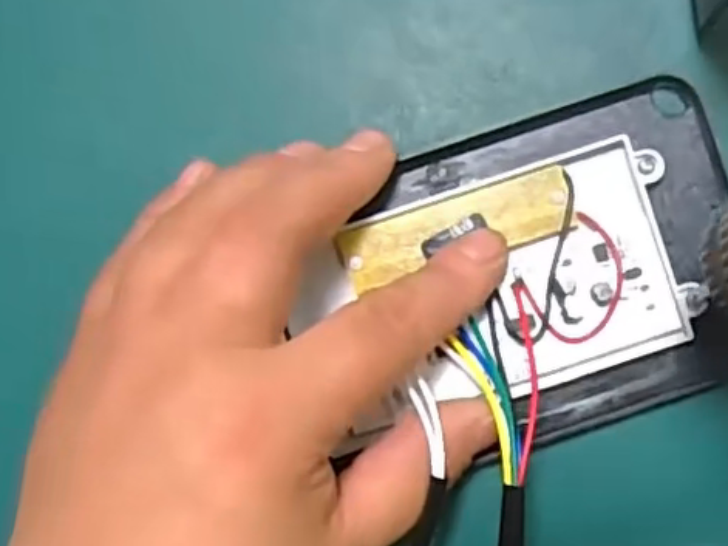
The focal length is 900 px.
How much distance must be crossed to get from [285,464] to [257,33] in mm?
137

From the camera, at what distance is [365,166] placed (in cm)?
24.1

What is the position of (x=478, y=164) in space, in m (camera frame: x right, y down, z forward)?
(0.033, -0.031, 0.256)

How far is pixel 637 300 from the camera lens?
0.243 meters

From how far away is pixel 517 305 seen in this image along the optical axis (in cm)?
24.7

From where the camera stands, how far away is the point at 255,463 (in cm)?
20.2

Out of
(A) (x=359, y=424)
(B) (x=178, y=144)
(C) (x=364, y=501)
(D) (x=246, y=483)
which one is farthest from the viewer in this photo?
(B) (x=178, y=144)

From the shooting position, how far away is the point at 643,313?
243mm

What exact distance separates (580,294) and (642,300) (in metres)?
0.017

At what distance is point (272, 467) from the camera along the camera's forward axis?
20.2cm

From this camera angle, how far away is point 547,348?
24.6 centimetres

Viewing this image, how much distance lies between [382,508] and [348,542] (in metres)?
0.013

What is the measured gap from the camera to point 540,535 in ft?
0.814

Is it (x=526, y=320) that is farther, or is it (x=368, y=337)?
(x=526, y=320)

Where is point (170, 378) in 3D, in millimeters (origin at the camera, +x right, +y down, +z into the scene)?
(-43, 24, 210)

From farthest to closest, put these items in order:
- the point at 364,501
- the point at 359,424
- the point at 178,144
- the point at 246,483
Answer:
the point at 178,144 → the point at 359,424 → the point at 364,501 → the point at 246,483

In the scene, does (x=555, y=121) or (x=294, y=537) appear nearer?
(x=294, y=537)

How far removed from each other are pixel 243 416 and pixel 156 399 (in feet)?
0.069

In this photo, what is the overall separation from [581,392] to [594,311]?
2.3cm

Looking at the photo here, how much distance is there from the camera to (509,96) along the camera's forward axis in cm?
26.0

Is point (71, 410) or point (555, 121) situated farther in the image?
point (555, 121)

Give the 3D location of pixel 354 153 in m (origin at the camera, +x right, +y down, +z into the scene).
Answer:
(-0.002, -0.032, 0.243)

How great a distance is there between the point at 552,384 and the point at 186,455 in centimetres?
10.1
